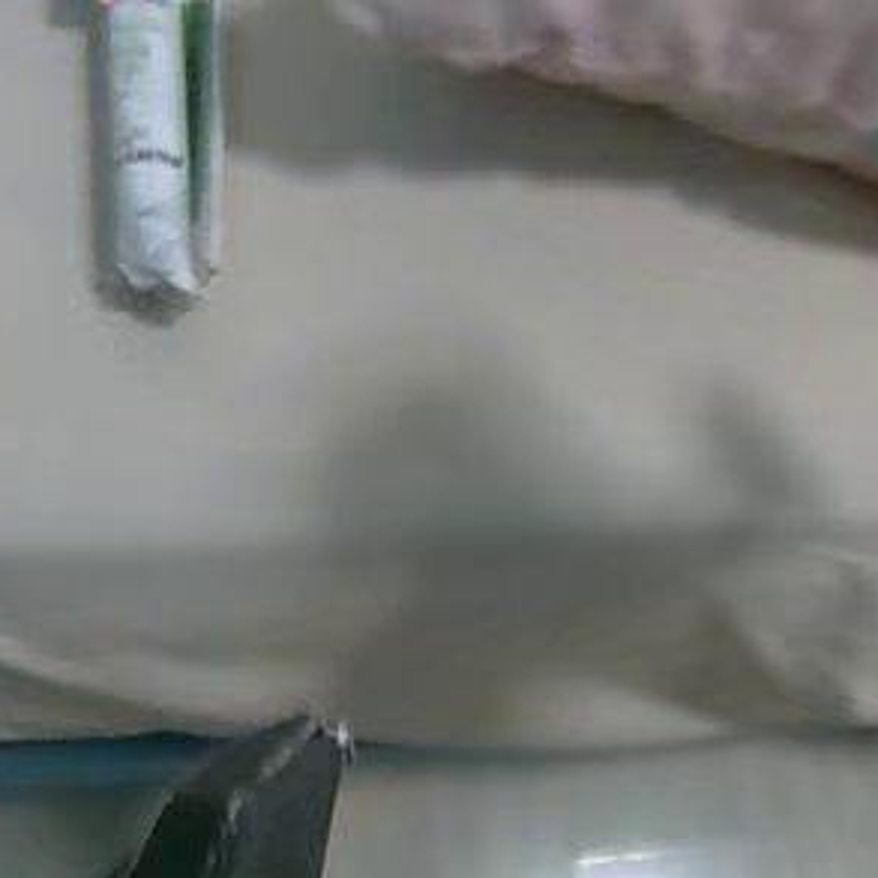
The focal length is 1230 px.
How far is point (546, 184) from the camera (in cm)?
36.2
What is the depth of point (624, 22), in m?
0.288
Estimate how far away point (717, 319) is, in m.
0.366
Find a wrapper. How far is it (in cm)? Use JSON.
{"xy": [148, 79], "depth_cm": 33.6}
